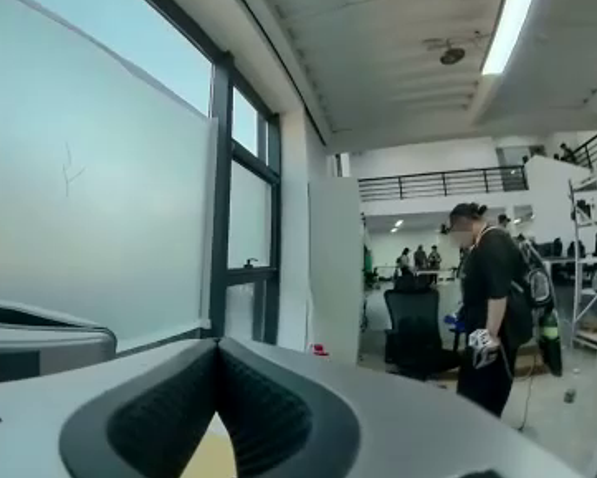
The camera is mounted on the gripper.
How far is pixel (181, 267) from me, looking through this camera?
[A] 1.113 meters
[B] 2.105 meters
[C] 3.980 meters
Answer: A
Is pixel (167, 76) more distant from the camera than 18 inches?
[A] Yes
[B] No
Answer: A
